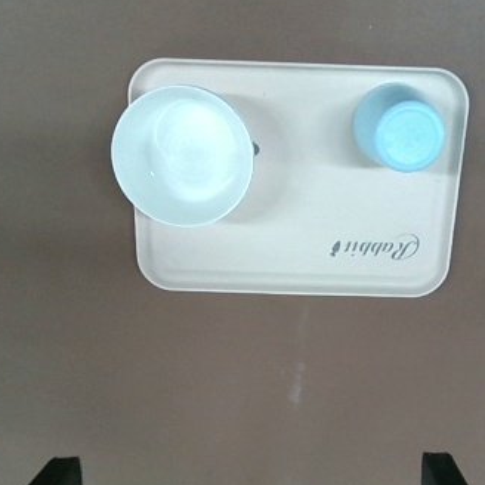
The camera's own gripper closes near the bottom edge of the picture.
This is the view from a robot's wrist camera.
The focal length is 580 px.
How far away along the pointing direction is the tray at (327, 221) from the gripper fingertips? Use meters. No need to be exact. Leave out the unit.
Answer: 0.40
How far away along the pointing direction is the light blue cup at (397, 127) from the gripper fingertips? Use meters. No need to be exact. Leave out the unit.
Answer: 0.29
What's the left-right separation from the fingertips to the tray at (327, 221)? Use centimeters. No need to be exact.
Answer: right: 4
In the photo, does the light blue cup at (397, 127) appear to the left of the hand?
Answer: No
